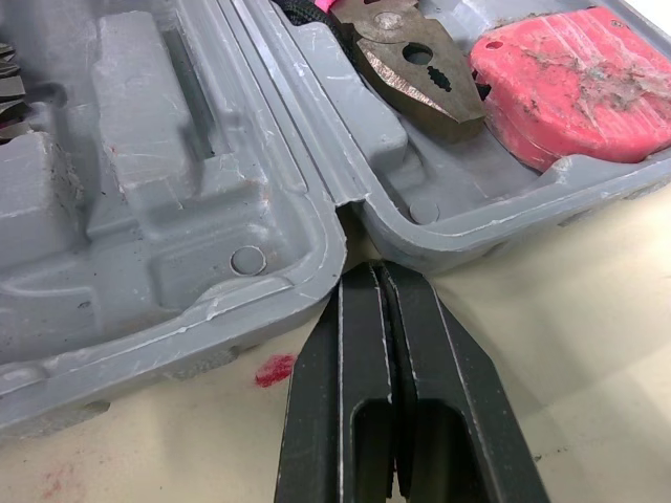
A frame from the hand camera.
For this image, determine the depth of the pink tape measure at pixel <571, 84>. Around 0.112 m.
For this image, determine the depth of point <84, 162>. Around 0.101 m.
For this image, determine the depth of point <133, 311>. Around 0.089 m.
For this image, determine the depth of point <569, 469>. Around 0.085 m.
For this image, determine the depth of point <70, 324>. Around 0.087 m.
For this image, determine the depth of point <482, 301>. Around 0.101 m.
